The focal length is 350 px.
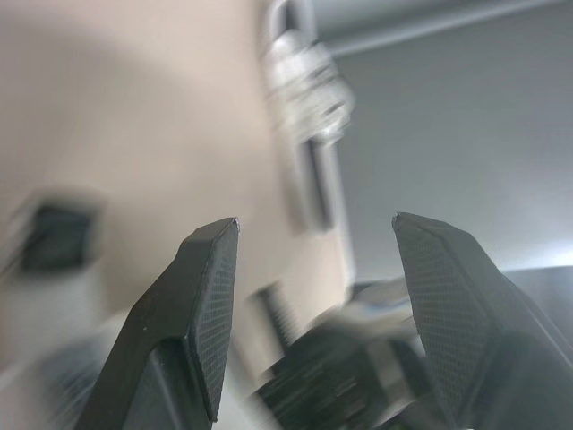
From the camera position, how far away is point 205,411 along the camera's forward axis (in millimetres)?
69

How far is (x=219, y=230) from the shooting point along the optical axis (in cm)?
8.5

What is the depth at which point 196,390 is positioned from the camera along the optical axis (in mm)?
65

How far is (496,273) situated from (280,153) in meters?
0.253

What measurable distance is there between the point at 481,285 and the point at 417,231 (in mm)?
25

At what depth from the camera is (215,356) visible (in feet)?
0.237

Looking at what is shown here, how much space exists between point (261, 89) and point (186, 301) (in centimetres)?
24.7

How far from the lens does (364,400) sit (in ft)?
0.470

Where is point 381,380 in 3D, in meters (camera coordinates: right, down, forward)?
(0.039, 0.070, 0.144)

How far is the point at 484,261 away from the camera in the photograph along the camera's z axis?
2.79 inches

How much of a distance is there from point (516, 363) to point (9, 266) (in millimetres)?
118

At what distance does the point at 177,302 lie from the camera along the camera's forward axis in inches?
2.53

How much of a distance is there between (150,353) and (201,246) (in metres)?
0.025

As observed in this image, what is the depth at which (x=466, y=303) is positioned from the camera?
0.065 metres

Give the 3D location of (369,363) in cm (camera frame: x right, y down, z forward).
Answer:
(3.4, 6.3, 14.6)

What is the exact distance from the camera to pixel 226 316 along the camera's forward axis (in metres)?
0.083

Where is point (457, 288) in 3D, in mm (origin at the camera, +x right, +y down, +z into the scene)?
(33, 15, 68)
